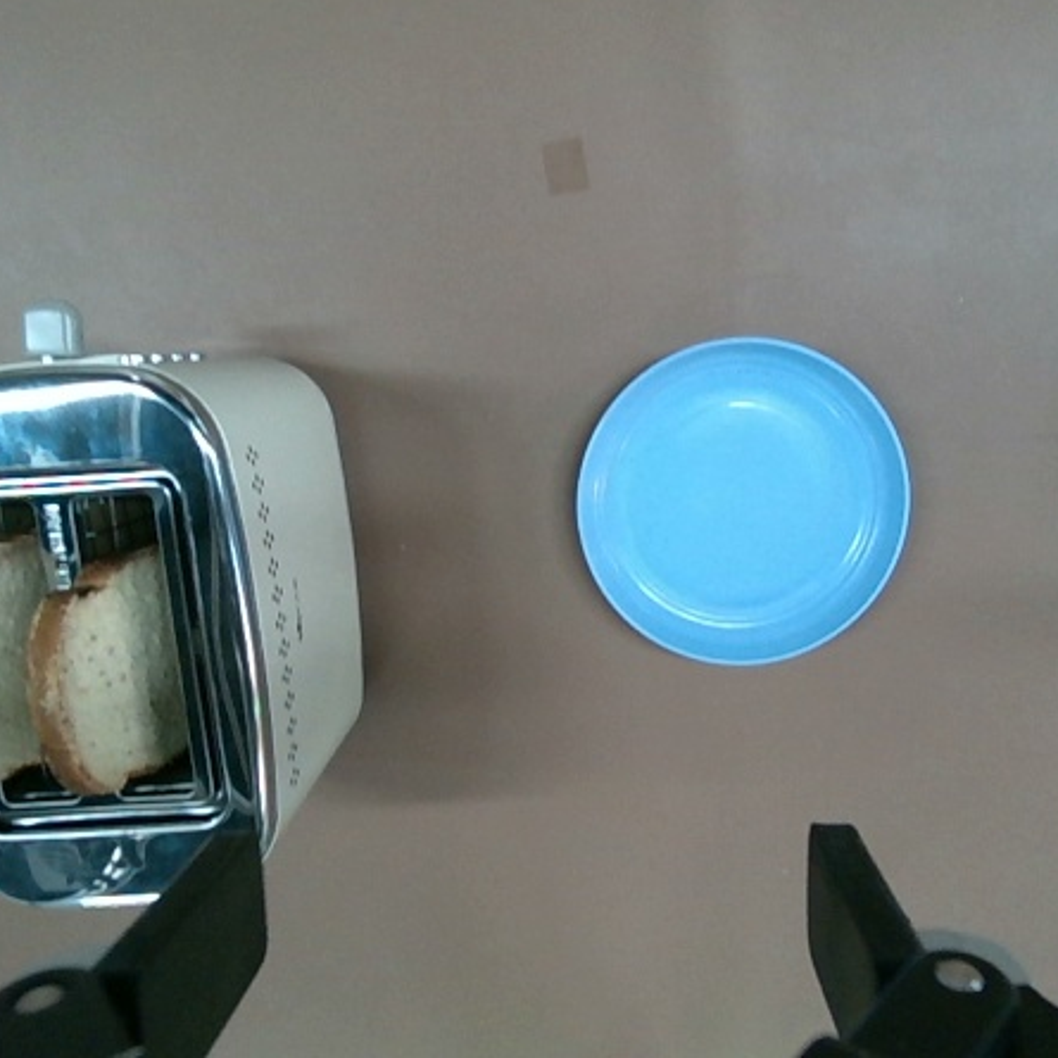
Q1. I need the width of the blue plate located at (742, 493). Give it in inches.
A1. roughly 7.8 in

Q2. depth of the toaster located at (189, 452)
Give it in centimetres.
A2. Depth: 38.6 cm.

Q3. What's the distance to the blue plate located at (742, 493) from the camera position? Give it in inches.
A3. The blue plate located at (742, 493) sits about 22.3 in away.

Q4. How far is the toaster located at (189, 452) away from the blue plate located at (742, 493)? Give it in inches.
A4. Estimated: 12.5 in.

